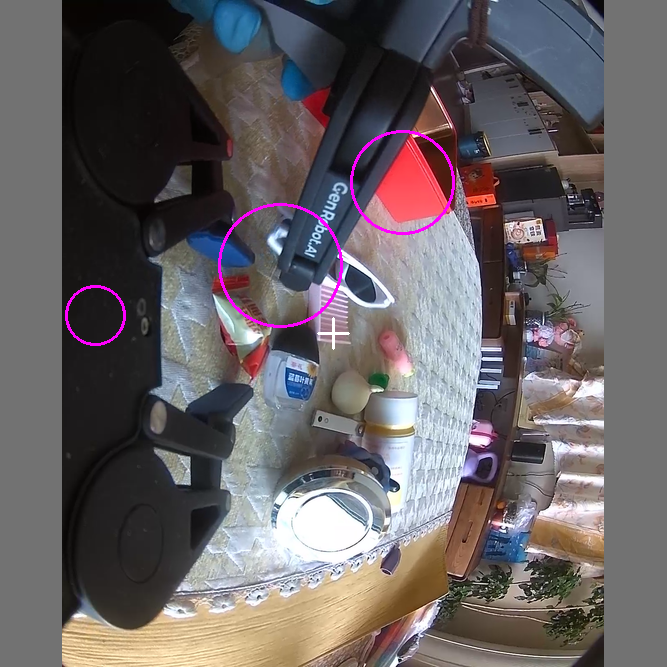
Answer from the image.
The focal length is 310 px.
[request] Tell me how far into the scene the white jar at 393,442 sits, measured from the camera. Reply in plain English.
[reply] The camera is 22.7 cm from the white jar at 393,442.
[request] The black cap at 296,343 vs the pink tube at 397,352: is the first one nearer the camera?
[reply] yes
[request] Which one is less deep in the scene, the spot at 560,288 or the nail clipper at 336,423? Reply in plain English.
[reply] The nail clipper at 336,423 is in front.
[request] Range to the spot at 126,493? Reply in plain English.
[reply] 4.3 cm, roughly.
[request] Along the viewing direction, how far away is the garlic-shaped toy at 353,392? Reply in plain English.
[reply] Its depth is about 21.5 cm.
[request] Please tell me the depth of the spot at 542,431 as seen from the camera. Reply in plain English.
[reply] That's 136.9 cm.
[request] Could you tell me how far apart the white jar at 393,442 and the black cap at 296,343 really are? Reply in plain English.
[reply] roughly 11.6 cm
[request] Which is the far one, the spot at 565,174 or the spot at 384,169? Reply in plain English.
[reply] The spot at 565,174 is deeper.
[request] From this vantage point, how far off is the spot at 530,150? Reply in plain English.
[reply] Estimated at 201.4 cm.
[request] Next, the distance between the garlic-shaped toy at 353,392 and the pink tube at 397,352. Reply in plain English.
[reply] About 7.9 cm apart.
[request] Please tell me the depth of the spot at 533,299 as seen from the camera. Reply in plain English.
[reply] It's roughly 182.7 cm from the lens.
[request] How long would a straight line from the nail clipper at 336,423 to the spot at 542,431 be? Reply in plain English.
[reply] Roughly 178.1 cm.
